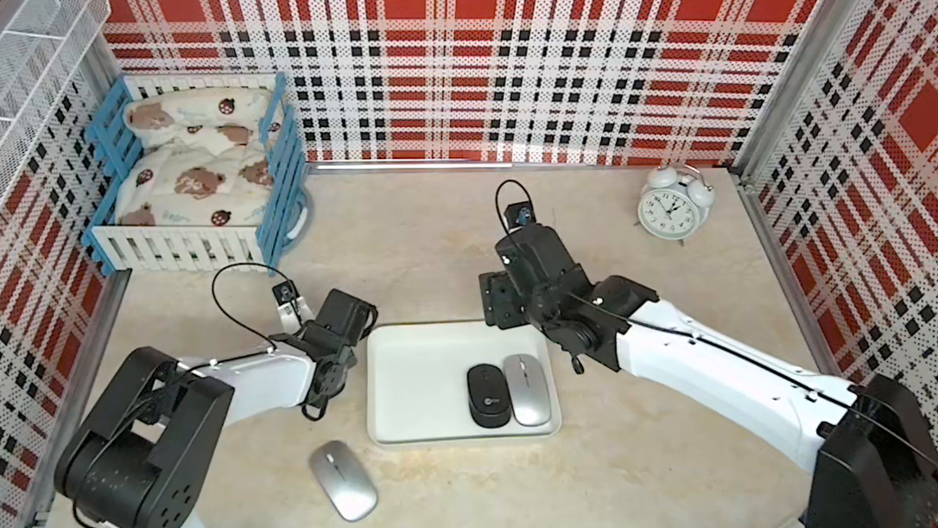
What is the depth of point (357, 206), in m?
1.169
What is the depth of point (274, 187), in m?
1.080
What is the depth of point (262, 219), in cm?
103.7
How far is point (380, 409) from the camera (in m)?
0.917
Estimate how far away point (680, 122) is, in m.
1.202
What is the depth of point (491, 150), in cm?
127.4
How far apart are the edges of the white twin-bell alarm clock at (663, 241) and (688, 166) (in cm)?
13.9
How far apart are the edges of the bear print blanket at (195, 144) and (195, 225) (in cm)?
17.7
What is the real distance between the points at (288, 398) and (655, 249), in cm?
72.4
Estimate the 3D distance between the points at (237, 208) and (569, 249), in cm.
57.5
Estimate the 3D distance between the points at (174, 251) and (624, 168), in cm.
86.5
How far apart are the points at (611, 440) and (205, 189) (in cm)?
76.0
